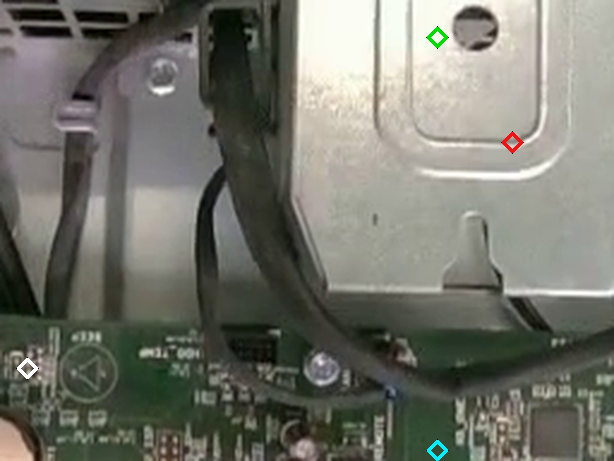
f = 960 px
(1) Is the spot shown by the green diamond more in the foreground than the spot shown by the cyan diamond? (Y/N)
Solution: Y
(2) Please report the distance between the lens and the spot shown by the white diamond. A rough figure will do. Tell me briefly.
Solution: 200mm from the camera.
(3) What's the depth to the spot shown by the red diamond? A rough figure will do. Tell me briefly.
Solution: About 130mm from the camera.
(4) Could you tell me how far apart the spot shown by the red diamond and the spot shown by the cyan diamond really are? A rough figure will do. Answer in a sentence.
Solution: I get 100mm.
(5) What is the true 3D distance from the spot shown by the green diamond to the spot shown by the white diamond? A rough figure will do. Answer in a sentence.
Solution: That's roughly 118mm.
